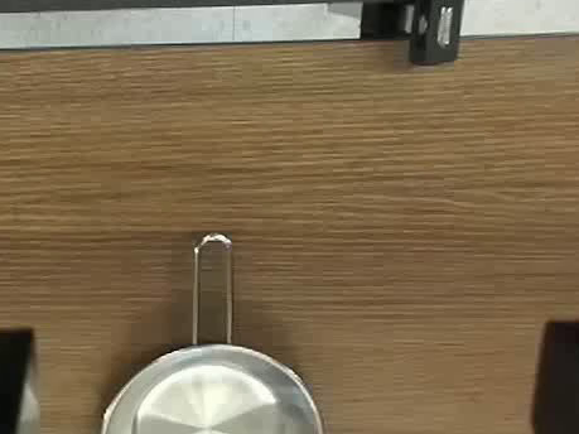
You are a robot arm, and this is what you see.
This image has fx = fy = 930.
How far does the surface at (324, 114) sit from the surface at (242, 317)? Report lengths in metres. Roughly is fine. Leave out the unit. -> 0.13
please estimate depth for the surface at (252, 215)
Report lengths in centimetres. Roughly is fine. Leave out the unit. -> 54
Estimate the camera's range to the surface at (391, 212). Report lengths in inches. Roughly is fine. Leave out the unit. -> 22
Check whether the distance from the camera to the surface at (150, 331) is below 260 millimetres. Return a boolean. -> False
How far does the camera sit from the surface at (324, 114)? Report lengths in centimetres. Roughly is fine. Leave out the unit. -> 53
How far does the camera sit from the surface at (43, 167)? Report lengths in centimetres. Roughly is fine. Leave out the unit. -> 52
